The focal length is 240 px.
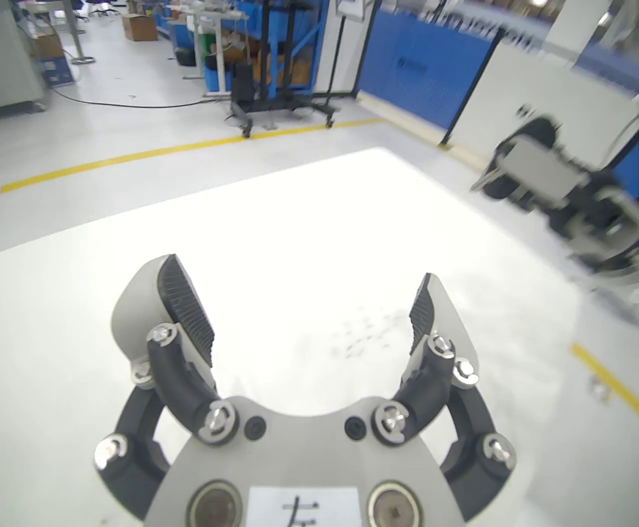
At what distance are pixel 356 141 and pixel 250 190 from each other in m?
2.307

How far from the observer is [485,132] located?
2394mm

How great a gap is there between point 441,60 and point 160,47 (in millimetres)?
4481

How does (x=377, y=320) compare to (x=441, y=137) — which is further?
(x=441, y=137)

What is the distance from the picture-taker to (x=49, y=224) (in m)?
1.143

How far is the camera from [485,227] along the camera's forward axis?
1.728 feet

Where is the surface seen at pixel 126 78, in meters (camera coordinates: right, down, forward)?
(-2.157, -2.158, 2.574)

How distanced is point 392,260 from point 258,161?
1.718 meters

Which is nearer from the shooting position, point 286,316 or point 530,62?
point 286,316

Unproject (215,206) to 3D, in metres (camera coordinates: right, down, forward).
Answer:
(-0.160, -0.095, 0.398)

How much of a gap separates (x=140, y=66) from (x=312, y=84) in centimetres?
234.7

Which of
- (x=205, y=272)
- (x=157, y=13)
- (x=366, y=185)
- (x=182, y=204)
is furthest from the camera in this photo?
(x=157, y=13)

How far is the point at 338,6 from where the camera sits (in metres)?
2.036

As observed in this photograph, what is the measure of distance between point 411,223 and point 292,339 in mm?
338

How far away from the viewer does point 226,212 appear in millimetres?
394

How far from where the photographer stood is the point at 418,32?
2.387 meters

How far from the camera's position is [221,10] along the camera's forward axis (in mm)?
2158

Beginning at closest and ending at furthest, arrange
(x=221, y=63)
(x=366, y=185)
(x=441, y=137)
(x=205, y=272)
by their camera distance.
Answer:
(x=205, y=272)
(x=366, y=185)
(x=221, y=63)
(x=441, y=137)

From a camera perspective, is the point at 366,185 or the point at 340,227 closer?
the point at 340,227

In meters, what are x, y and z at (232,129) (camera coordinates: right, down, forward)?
(-0.704, -1.214, 2.123)

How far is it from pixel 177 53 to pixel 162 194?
3.330m

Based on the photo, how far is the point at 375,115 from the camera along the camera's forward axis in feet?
9.836

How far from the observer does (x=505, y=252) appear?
0.485m
